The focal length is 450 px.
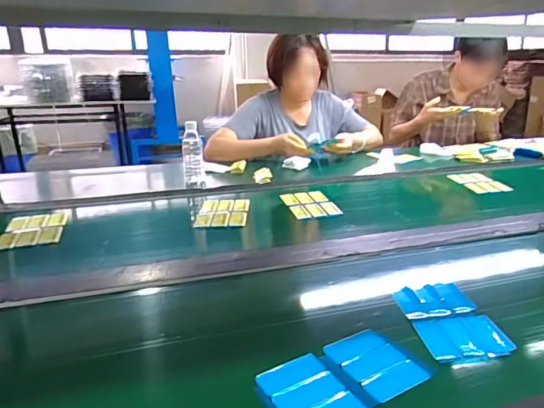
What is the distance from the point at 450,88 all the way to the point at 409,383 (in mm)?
1798

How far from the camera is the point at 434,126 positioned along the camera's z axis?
2105mm

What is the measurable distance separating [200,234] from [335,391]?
994 mm

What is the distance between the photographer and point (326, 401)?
514mm

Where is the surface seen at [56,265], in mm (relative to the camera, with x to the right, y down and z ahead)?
(-479, 137, 1057)

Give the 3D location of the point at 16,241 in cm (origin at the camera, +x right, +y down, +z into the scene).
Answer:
(-53.5, 7.9, 100.7)

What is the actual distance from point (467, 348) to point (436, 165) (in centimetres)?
124.3

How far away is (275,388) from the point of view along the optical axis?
21.15 inches

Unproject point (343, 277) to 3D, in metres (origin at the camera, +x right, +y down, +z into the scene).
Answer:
(0.128, 0.131, 0.801)

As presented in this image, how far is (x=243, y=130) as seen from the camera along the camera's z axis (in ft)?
5.837

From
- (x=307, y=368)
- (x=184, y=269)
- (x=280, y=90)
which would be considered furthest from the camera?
(x=280, y=90)

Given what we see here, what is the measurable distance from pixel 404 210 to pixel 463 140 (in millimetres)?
444

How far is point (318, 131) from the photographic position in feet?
6.068

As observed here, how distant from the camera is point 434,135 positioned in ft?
6.998

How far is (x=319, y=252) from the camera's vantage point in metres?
0.895

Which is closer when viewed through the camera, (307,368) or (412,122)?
(307,368)

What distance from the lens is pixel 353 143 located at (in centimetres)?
172.1

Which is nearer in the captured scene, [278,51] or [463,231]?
[463,231]

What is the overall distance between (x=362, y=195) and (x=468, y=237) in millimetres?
596

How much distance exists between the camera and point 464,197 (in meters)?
1.856

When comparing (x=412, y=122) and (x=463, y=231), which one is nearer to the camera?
(x=463, y=231)

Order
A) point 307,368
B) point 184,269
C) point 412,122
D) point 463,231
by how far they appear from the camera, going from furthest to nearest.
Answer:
1. point 412,122
2. point 463,231
3. point 184,269
4. point 307,368

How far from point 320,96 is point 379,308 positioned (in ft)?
4.470
